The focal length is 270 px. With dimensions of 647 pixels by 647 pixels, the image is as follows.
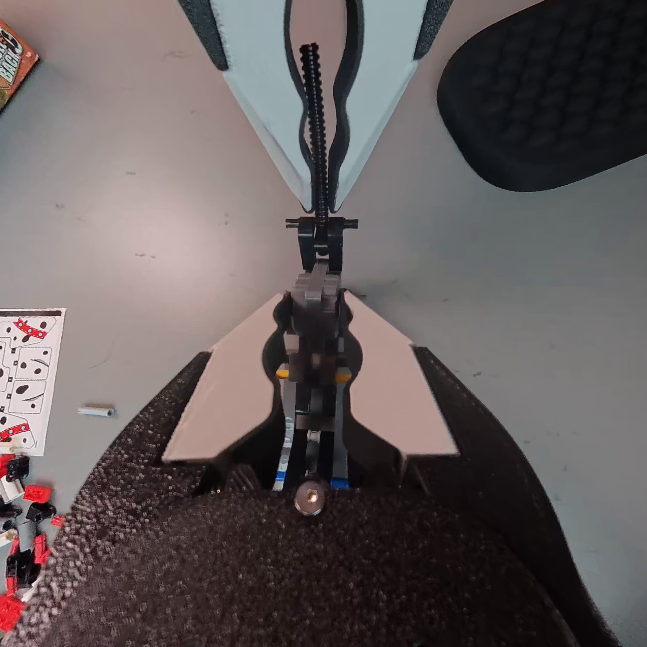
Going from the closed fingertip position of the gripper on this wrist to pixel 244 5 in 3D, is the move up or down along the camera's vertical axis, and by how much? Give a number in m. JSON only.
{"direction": "up", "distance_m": 0.072}

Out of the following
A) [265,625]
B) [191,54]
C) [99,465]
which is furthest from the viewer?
[191,54]

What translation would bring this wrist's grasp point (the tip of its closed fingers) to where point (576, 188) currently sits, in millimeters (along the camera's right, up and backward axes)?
(170, 76, -30)

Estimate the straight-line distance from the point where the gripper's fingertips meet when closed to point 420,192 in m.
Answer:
0.11

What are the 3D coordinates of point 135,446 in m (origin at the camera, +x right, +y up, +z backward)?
(-0.044, -0.029, -0.064)

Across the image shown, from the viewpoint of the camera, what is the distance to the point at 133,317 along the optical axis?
0.20 m

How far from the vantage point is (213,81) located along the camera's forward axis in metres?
0.23

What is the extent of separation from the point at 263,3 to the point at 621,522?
277mm

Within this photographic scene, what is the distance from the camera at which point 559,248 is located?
0.583ft

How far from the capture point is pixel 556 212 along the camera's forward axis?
182mm

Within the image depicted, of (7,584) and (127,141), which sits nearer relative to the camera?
(7,584)

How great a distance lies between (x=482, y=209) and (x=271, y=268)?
0.15 meters

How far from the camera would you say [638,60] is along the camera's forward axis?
171 millimetres

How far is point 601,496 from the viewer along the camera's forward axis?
6.00 inches

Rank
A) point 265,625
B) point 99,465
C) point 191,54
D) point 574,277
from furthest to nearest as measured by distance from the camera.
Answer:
point 191,54 → point 574,277 → point 99,465 → point 265,625

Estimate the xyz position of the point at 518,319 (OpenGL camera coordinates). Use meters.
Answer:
(0.124, 0.002, -0.174)

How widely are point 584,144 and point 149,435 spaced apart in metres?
0.27

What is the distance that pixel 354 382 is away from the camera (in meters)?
0.08

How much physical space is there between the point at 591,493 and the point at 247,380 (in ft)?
0.67

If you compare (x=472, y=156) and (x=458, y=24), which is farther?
(x=458, y=24)

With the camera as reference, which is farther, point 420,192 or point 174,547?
point 420,192

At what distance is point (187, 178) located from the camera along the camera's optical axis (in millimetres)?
217

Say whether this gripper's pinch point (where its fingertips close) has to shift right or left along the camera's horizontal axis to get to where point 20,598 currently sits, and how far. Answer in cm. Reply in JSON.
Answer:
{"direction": "left", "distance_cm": 19.7}

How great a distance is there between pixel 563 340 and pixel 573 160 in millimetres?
112

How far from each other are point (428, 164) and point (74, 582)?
24.9cm

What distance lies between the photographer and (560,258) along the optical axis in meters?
0.18

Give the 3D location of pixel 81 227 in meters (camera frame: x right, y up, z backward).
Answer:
(-0.196, 0.077, -0.220)
